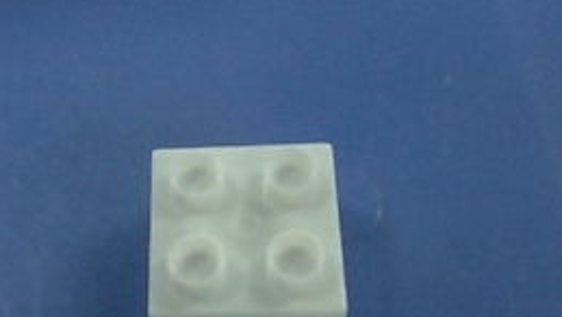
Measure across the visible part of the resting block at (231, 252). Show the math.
Physical size ≈ 3.2 cm
Edges: (150, 256), (341, 248)
Size in pixels = √((341 - 150)² + (256 - 248)²) = 191 px
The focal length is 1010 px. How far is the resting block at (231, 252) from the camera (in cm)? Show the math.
Depth = focal length × physical size / size in pixels = 1010 × 3.2 / 191 = 16.9 cm
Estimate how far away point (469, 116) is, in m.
0.208
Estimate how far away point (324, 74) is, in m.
0.214
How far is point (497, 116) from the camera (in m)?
0.207
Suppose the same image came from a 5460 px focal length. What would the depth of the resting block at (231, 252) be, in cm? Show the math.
Depth = focal length × physical size / size in pixels = 5460 × 3.2 / 191 = 91.5 cm
